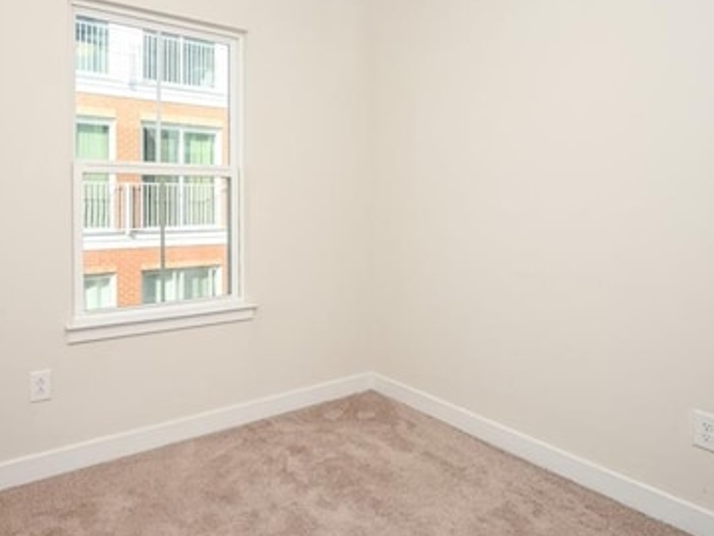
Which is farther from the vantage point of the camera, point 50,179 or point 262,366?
point 262,366

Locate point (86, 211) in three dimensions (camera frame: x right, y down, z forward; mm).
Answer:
(-1251, -263, 2394)

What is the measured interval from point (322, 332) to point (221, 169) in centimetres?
113

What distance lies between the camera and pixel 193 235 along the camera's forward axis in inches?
110

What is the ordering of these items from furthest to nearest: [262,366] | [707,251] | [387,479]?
[262,366] > [387,479] > [707,251]

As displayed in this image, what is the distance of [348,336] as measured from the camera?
340 cm

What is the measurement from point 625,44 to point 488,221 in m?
0.97

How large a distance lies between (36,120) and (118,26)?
0.62 meters

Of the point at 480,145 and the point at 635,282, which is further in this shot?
the point at 480,145

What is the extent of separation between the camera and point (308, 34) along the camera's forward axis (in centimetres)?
301

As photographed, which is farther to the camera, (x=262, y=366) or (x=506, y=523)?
(x=262, y=366)

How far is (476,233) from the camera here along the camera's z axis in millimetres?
2825

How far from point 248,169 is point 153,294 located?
2.67 ft

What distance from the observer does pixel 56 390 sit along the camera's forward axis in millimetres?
2348

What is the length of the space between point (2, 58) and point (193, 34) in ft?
3.01

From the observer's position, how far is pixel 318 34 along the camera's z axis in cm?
305

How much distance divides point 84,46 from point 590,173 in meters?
2.31

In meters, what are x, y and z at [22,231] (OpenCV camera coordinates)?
(-1.41, -0.16, 2.18)

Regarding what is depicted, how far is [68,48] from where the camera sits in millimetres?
2207

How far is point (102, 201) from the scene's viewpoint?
2.45 metres

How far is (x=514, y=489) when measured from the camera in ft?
7.92

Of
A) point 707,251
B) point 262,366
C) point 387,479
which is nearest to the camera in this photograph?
point 707,251

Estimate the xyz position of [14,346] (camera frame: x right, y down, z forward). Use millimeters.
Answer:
(-1441, 324, 2221)
